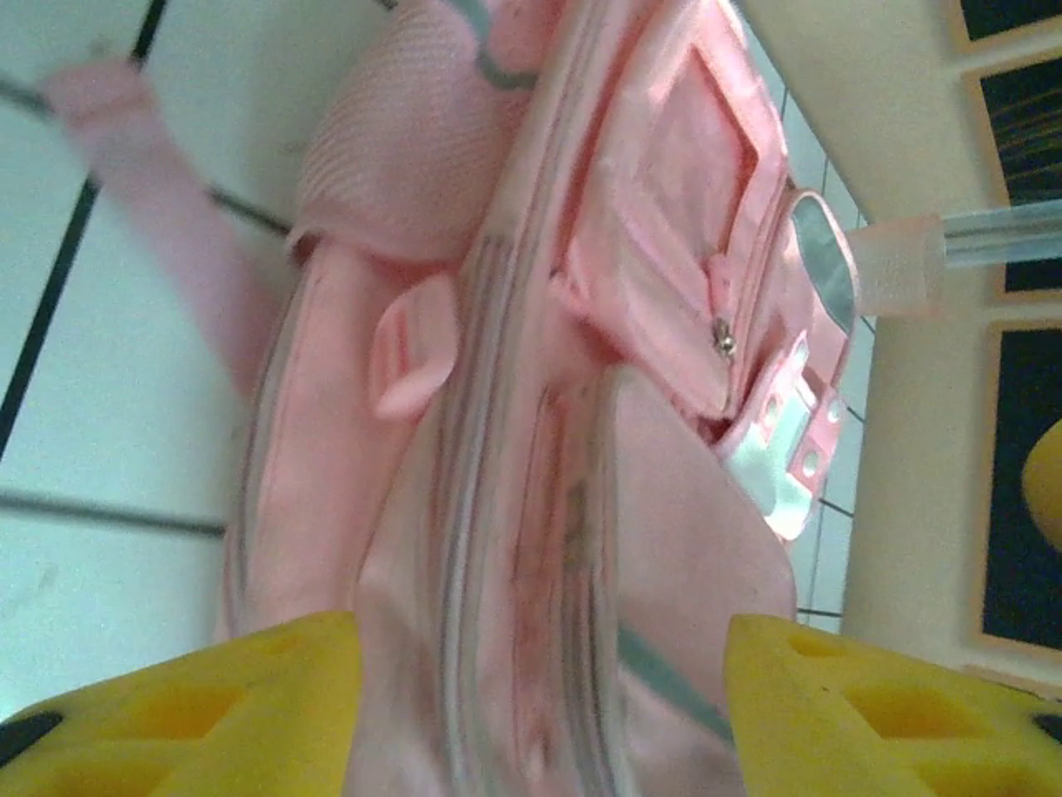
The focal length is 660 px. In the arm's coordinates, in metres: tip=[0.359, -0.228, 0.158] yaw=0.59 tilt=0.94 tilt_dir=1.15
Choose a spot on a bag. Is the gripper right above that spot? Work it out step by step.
Bag: pixel (551, 410)
Spot straight below the gripper: (217, 533)
Gap right in the picture ≈ 0.081 m
Gap up in the picture ≈ 0.030 m
Picture right, in the arm's axes = (cos(yaw), sin(yaw)) = (cos(0.59), sin(0.59)) = (0.831, 0.556)
Picture up, in the arm's axes = (-sin(yaw), cos(yaw)) = (-0.556, 0.831)
Move = gap right × picture right + gap up × picture up = 0.081 × (0.831, 0.556) + 0.030 × (-0.556, 0.831) = (0.051, 0.070) m
Target = tip + move = (0.359, -0.228) + (0.051, 0.070) = (0.410, -0.158) m
Length of the move = √(0.051² + 0.070²) = 0.087 m
Lined up (within 0.02 m)? 0.087 ≥ 0.02, so no
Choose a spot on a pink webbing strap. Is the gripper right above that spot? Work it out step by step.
Pink webbing strap: pixel (105, 107)
Spot straight below the gripper: (217, 533)
Gap right in the picture ≈ -0.011 m
Gap up in the picture ≈ 0.115 m
Picture right, in the arm's axes = (cos(yaw), sin(yaw)) = (cos(0.59), sin(0.59)) = (0.831, 0.556)
Picture up, in the arm's axes = (-sin(yaw), cos(yaw)) = (-0.556, 0.831)
Move = gap right × picture right + gap up × picture up = -0.011 × (0.831, 0.556) + 0.115 × (-0.556, 0.831) = (-0.073, 0.089) m
Target = tip + move = (0.359, -0.228) + (-0.073, 0.089) = (0.286, -0.139) m
Length of the move = √((-0.073)² + 0.089²) = 0.115 m
Lined up (within 0.02 m)? 0.115 ≥ 0.02, so no
